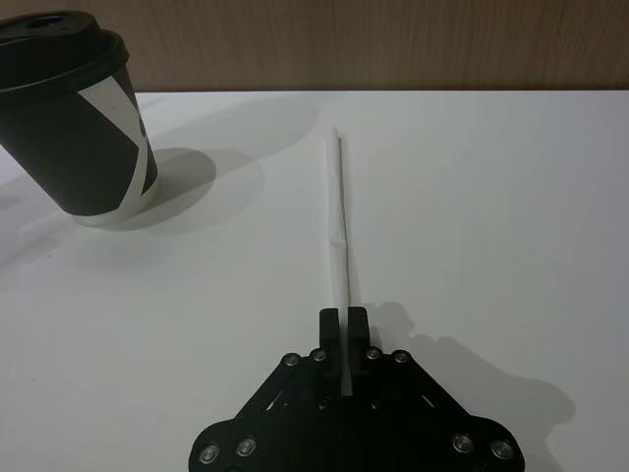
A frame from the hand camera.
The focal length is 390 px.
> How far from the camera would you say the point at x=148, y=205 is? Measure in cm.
26.0 centimeters
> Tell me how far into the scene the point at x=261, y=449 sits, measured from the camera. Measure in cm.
10.1 centimeters
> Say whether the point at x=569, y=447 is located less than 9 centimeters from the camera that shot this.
no
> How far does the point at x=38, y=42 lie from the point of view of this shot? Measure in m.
0.176 meters
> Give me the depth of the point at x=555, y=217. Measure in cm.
21.9 centimeters
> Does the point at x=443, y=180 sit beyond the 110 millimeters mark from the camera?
yes
